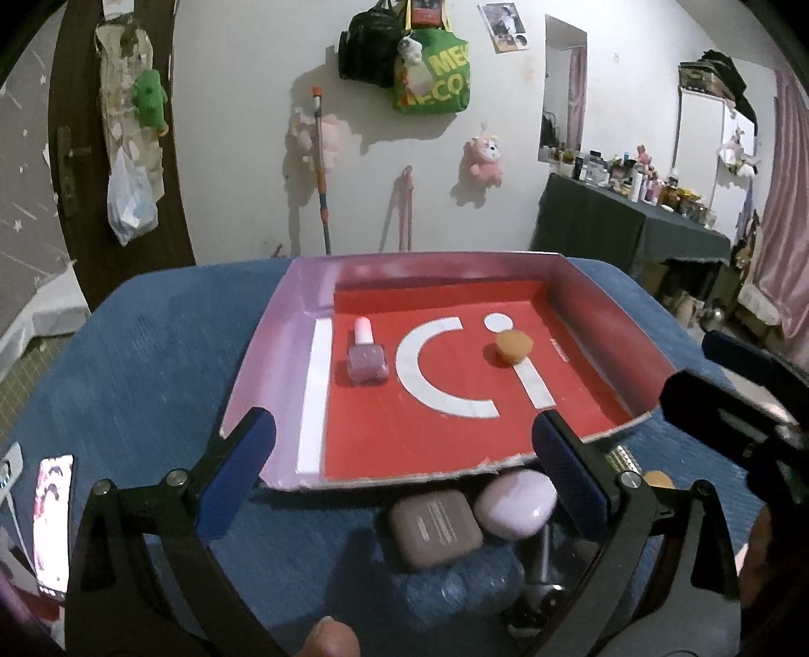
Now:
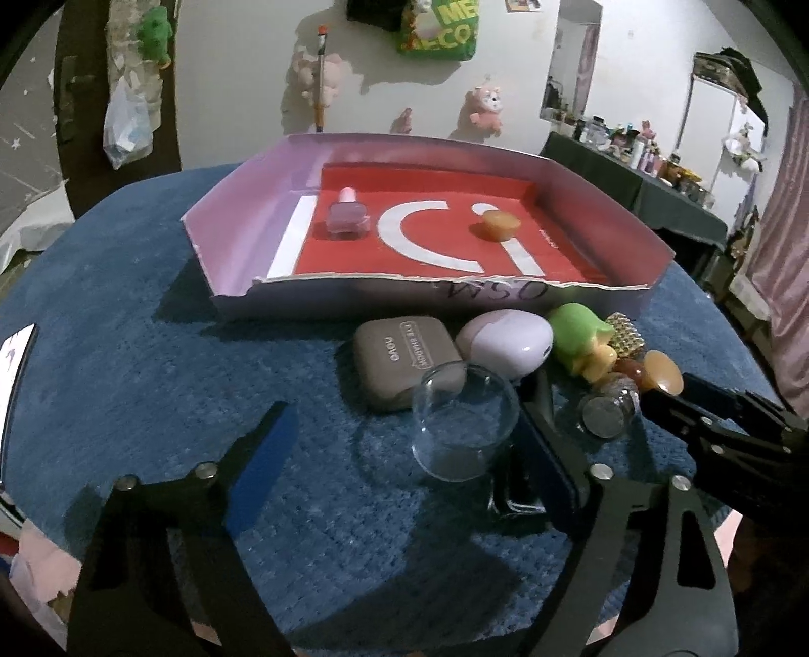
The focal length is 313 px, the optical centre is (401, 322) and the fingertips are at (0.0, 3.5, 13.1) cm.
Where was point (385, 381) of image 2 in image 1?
[421, 557]
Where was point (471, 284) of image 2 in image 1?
[487, 470]
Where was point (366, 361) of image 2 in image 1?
[403, 540]
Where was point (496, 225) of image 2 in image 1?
[511, 354]
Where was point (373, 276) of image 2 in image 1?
[403, 480]
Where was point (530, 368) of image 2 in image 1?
[536, 528]
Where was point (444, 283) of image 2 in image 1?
[465, 474]
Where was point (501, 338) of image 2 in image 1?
[511, 513]
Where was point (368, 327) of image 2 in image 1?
[400, 507]
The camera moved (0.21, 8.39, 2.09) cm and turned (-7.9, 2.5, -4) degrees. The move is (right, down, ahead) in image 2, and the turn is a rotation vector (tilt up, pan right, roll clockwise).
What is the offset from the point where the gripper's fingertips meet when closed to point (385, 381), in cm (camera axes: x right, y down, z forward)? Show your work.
In image 1: (421, 557)
Lens distortion: too large to triangulate
Estimated depth ~ 13.3 cm
Right of the camera = (x - centre x) * depth / focal length = (385 - 401) * 13.3 / 313 = -0.7 cm
Down from the camera = (y - centre y) * depth / focal length = (381 - 322) * 13.3 / 313 = 2.5 cm
From the fingertips = (right, down, depth) - fingertips = (-0.7, 2.5, 13.3) - (0.0, 3.5, 13.1) = (-0.7, -1.0, 0.2) cm
Between the fingers? maybe
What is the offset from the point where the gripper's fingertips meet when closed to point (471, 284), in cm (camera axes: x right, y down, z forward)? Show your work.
In image 1: (487, 470)
Lens distortion: too large to triangulate
Estimated depth ~ 15.0 cm
Right of the camera = (x - centre x) * depth / focal length = (471 - 401) * 15.0 / 313 = 3.4 cm
Down from the camera = (y - centre y) * depth / focal length = (284 - 322) * 15.0 / 313 = -1.8 cm
From the fingertips = (right, down, depth) - fingertips = (3.4, -1.8, 15.0) - (0.0, 3.5, 13.1) = (3.4, -5.3, 1.9) cm
Between the fingers? no
